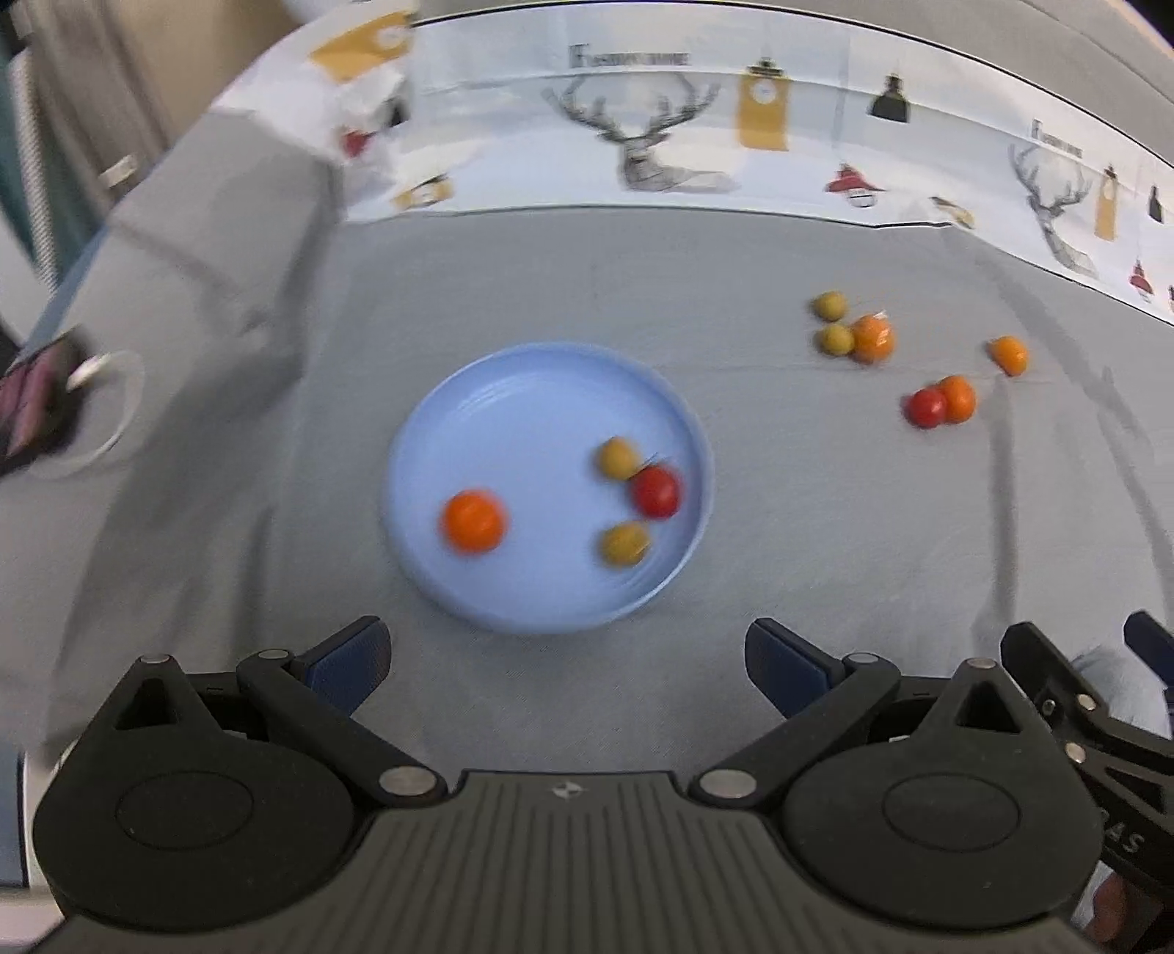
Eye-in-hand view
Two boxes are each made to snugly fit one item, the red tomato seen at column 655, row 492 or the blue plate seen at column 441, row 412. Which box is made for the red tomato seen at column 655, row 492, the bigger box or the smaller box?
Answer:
The smaller box.
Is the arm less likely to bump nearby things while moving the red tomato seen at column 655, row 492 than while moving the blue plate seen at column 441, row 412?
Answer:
Yes.
